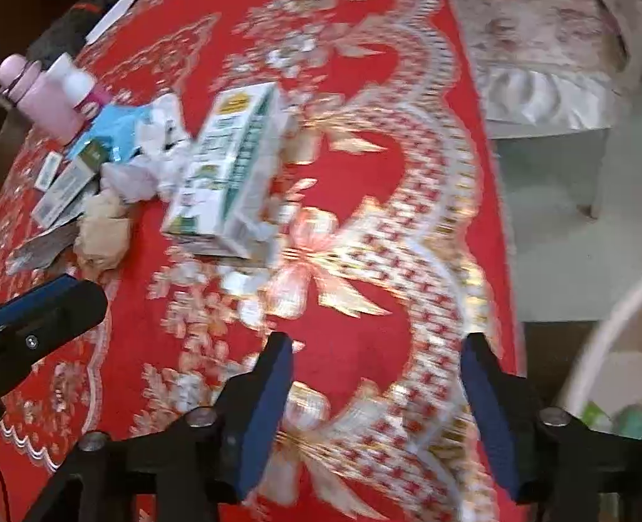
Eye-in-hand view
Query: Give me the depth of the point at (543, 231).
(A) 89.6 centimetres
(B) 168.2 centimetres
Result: (A) 89.6 centimetres
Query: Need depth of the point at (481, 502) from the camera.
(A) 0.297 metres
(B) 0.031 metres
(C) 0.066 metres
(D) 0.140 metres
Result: (D) 0.140 metres
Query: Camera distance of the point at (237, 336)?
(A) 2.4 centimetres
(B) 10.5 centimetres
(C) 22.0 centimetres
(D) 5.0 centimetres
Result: (C) 22.0 centimetres
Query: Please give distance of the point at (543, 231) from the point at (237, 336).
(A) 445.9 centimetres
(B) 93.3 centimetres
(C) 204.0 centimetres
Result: (B) 93.3 centimetres
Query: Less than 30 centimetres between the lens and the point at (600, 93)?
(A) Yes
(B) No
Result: (B) No
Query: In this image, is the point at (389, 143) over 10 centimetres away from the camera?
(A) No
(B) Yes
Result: (B) Yes
